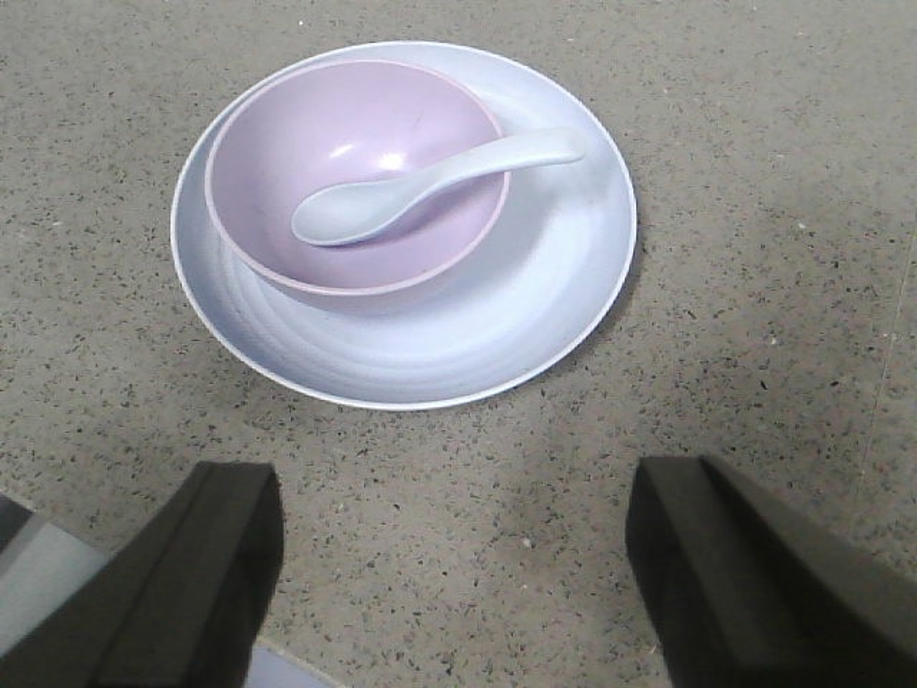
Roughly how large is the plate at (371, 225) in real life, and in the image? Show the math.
True span ≈ 22.2 cm
Endpoints: (172, 225), (635, 225)
Apparent span = 635 − 172 = 463 px
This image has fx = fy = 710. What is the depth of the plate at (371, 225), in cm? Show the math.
Distance from the camera = focal length × true span / apparent span = 710 × 22.2 / 463 = 34.0 cm
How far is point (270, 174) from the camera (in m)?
0.354
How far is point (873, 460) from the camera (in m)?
0.315
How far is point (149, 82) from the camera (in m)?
0.429
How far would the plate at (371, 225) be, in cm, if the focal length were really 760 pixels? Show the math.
Distance from the camera = focal length × true span / apparent span = 760 × 22.2 / 463 = 36.4 cm
